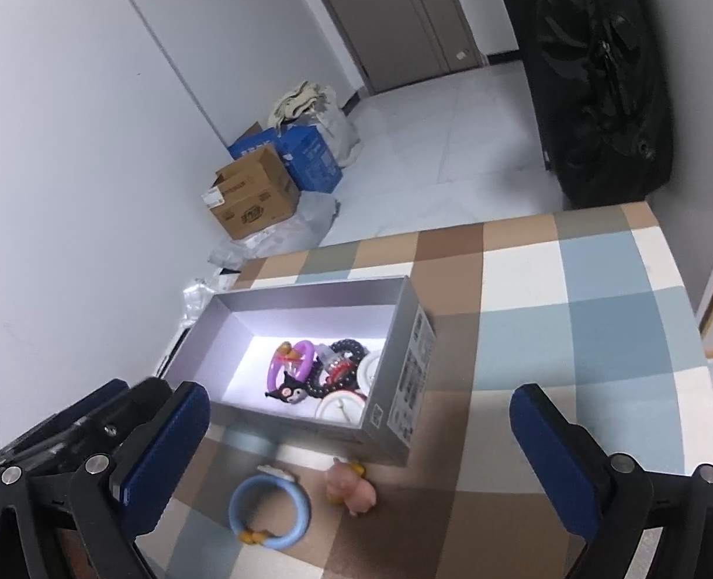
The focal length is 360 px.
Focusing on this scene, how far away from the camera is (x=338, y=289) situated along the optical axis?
23.7cm

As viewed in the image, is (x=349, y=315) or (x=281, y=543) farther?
(x=349, y=315)

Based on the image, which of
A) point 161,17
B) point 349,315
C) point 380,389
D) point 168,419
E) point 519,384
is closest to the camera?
point 168,419

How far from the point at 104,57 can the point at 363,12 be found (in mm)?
1737

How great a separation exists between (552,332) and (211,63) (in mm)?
1568

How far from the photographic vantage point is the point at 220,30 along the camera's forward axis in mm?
1220

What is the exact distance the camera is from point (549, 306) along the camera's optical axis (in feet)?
0.71

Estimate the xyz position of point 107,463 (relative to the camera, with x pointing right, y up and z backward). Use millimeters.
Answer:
(-57, -40, -61)

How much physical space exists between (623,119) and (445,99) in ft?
5.53

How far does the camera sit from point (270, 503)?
204mm

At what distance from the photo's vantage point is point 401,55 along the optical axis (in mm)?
2029

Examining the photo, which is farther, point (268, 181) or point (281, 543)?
point (268, 181)

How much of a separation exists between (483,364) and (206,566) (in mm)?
239

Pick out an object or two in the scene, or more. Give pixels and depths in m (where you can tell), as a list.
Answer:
- box [407, 377]: 0.197 m
- blue bracelet [269, 512]
- pig charm [352, 491]: 0.176 m

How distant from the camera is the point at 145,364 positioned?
962 millimetres

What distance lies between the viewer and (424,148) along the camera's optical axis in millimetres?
1391

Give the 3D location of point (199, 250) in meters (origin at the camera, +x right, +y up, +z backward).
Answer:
(-0.548, 0.134, -1.170)

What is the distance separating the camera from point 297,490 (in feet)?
0.65
